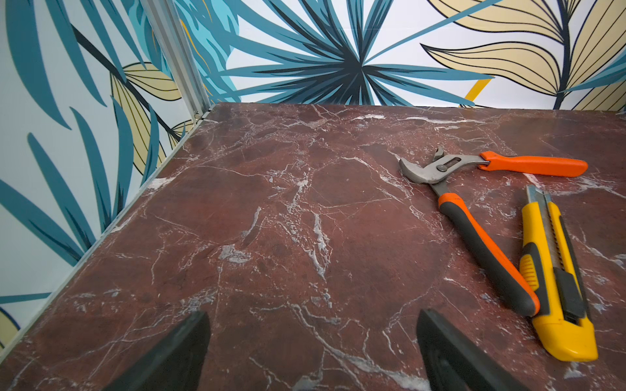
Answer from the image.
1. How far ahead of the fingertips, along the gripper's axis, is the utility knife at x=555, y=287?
Around 0.052m forward.
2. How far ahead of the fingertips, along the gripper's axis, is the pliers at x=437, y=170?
Around 0.177m forward.
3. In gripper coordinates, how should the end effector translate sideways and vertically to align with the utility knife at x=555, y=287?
The gripper should go 0.179m right and 0.042m down.
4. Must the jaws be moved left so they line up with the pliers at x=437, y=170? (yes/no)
no
